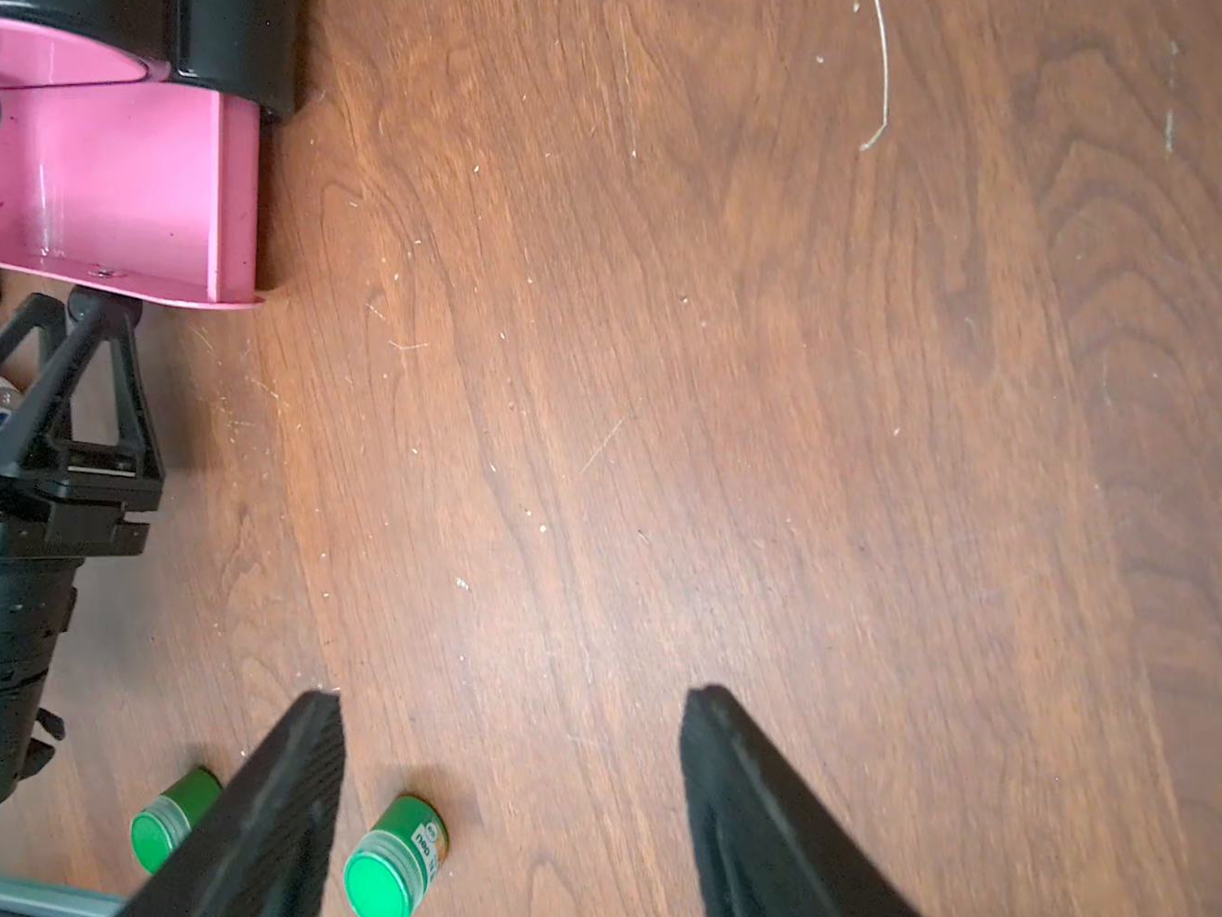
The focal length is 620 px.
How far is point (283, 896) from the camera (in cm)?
6.8
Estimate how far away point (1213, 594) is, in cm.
16.4
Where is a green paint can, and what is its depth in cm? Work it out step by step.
Position in the image: (396, 861)
Endpoints: (360, 842), (429, 884)
Span in the image = sqrt((429 - 360)**2 + (884 - 842)**2) = 81 px
Real span ~ 3.3 cm
Depth = focal length * real span / span in the image = 620 * 3.3 / 81 = 25.3 cm
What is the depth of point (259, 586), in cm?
31.3
